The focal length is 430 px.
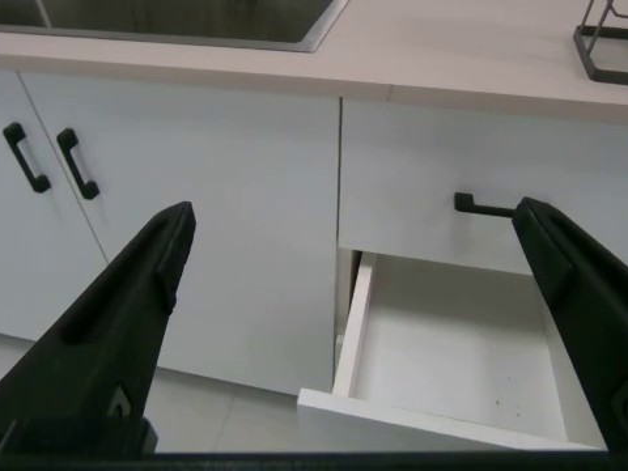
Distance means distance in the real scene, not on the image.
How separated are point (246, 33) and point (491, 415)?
75.7 centimetres

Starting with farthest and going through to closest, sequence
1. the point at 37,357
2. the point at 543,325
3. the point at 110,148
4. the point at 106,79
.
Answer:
the point at 543,325
the point at 110,148
the point at 106,79
the point at 37,357

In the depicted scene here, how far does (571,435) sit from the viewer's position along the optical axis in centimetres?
54.5

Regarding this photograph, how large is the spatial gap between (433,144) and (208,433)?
759 millimetres

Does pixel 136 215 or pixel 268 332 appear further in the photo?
pixel 268 332

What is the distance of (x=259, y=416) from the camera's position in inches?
35.69

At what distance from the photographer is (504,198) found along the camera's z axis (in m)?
0.472

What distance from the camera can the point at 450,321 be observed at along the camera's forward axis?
0.688m

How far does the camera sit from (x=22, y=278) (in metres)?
0.794

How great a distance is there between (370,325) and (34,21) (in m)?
0.887

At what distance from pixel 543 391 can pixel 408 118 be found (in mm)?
444

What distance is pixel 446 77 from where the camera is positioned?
415mm

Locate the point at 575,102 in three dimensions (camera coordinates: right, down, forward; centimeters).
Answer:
(23.4, -11.9, 37.6)

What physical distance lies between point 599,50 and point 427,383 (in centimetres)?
47.3

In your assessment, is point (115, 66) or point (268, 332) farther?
point (268, 332)

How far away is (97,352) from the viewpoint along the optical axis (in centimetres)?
7.7

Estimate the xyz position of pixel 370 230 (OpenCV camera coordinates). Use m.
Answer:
(0.072, -0.005, 0.543)

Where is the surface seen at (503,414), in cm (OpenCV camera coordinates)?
(26.1, 24.7, 57.7)

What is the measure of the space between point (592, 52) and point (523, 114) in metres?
0.162

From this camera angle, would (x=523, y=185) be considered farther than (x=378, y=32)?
No

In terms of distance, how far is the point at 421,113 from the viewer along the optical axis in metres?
0.429

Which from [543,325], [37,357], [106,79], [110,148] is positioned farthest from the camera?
[543,325]

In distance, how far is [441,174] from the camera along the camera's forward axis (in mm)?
470
